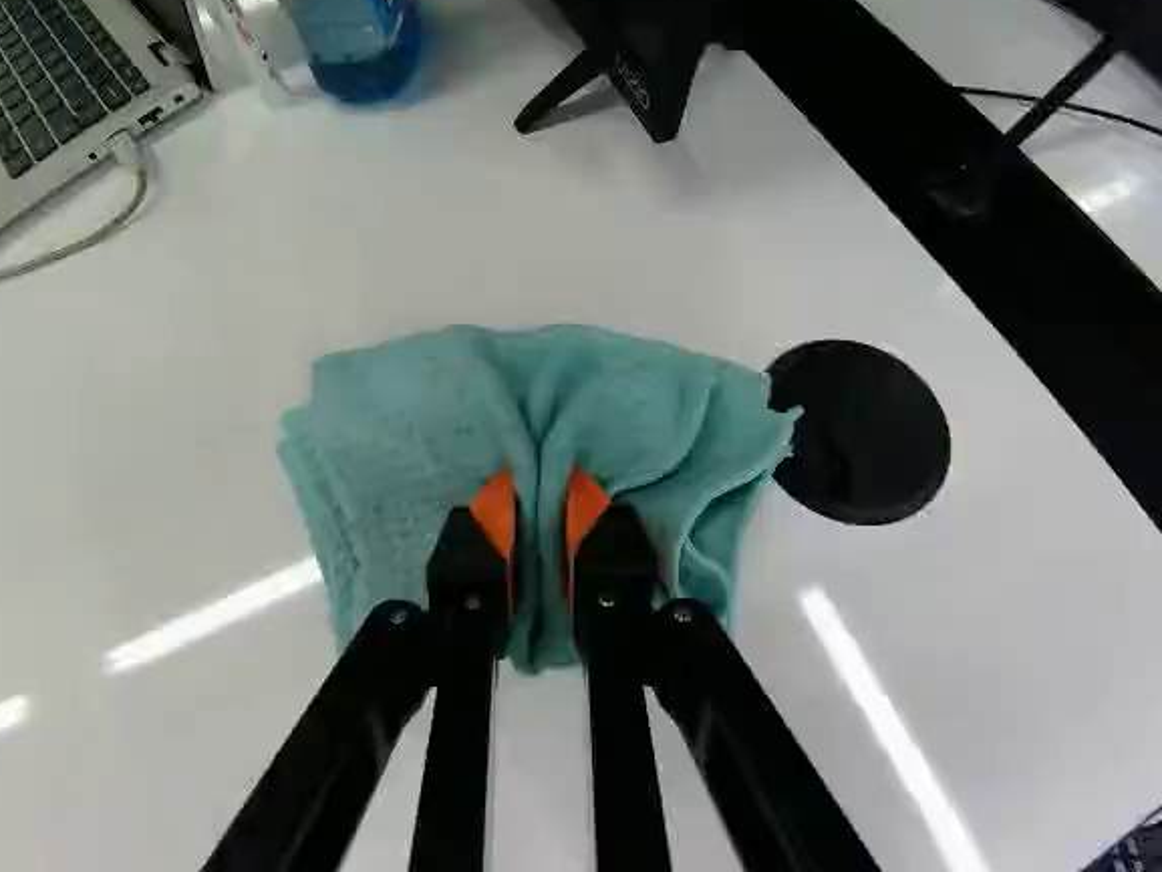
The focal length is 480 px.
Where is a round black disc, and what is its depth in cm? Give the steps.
Location: (860, 433)
Edges: (853, 342), (867, 524)
Span in the image = sqrt((867 - 853)^2 + (524 - 342)^2) = 183 px
Real span ≈ 8.8 cm
Depth = focal length * real span / span in the image = 480 * 8.8 / 183 = 23.1 cm
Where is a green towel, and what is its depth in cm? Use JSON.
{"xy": [407, 433], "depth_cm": 20.4}
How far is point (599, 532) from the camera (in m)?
0.15
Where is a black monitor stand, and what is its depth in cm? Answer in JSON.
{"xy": [651, 29], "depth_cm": 19.9}
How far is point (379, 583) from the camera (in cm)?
18.8
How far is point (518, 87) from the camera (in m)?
0.30
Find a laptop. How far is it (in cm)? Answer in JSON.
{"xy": [45, 57], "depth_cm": 31.2}
